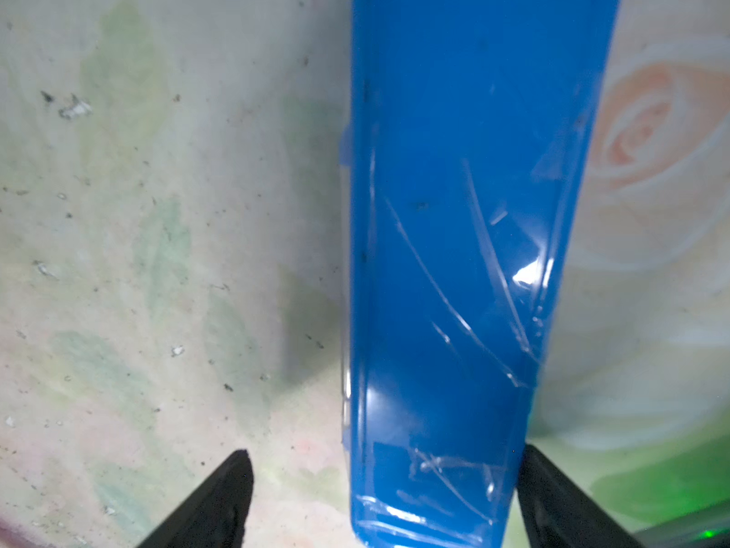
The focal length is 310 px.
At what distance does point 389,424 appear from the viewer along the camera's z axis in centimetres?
8.6

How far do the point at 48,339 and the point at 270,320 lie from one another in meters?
0.103

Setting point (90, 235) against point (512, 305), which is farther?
point (90, 235)

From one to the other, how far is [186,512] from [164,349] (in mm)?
68

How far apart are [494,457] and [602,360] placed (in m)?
0.042

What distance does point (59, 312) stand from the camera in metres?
0.129

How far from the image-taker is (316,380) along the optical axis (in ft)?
0.360

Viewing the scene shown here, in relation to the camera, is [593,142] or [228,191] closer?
[593,142]

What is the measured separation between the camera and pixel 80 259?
0.389 feet

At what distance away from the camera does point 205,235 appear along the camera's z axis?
104mm

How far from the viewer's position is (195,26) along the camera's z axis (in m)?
0.088

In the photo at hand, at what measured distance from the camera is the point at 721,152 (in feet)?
0.225

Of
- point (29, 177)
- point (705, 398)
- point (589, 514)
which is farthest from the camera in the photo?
point (29, 177)

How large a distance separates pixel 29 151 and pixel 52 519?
0.616 ft

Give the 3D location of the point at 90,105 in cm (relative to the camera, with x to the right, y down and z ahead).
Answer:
(-8.4, -4.8, 10.1)

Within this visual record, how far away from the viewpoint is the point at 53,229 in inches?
4.62

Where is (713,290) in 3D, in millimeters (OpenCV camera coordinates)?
(91, 4, 76)

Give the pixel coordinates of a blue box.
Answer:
(455, 238)
